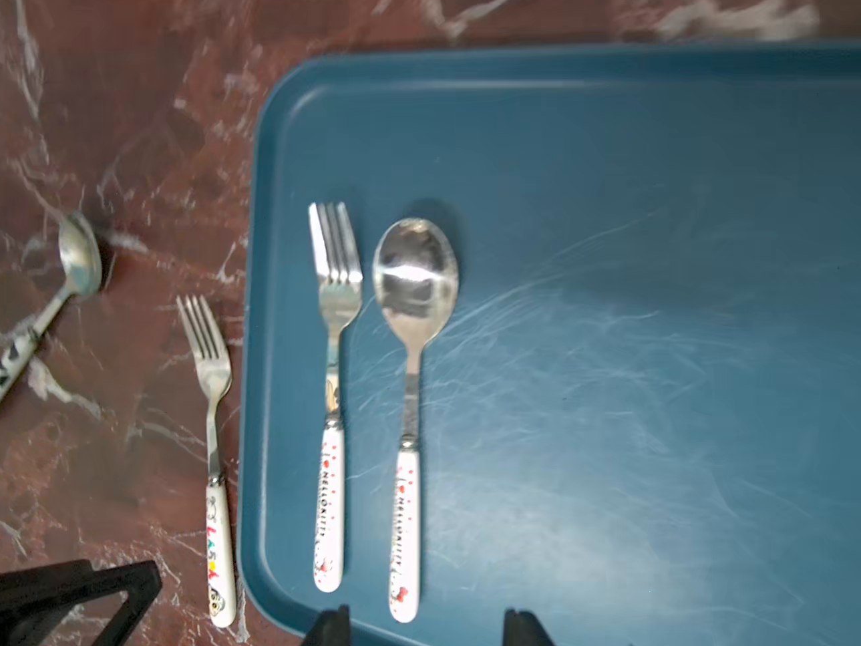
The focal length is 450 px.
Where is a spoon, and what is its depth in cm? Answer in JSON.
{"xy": [414, 268], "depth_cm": 18.8}
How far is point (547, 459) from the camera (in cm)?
20.0
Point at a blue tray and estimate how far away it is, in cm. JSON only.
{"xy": [748, 429], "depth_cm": 17.6}
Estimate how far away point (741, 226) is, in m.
0.169
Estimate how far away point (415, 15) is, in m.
0.200
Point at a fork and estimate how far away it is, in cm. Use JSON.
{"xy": [209, 349], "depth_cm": 25.1}
